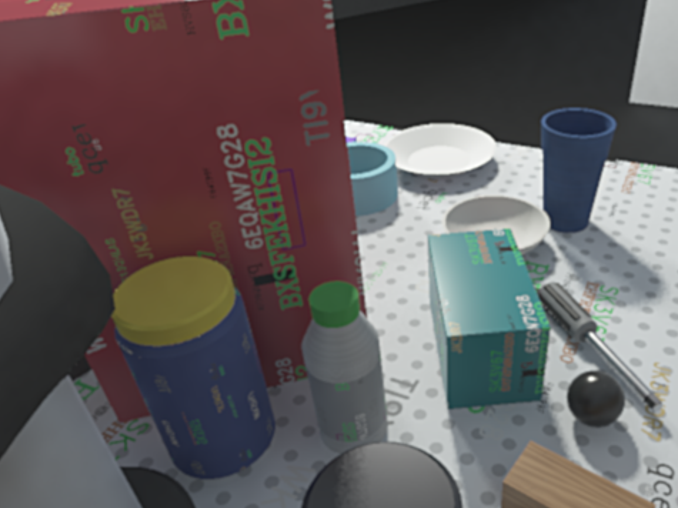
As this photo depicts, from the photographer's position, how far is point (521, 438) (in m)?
0.41

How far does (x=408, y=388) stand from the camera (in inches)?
18.24

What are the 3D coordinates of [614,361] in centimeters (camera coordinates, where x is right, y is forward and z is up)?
(21.1, 43.6, -8.2)

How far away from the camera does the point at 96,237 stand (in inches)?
15.20

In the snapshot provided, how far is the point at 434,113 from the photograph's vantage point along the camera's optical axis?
2.46 meters

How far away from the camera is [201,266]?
0.38 m

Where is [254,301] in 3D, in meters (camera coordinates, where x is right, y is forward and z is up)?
(-0.058, 0.434, -0.034)

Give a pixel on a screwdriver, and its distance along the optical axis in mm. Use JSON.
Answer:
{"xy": [585, 333], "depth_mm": 466}

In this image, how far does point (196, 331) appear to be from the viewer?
1.143 feet

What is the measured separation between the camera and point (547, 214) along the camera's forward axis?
0.61m

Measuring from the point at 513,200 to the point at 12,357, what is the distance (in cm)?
50.8

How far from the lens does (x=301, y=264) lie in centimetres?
42.4

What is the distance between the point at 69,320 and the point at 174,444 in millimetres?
168

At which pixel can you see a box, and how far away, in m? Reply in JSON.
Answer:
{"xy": [174, 137], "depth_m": 0.360}

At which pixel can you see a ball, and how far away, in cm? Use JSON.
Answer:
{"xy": [595, 398], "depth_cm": 38.8}

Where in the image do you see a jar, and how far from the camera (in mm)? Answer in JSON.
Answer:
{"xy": [196, 364], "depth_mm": 355}
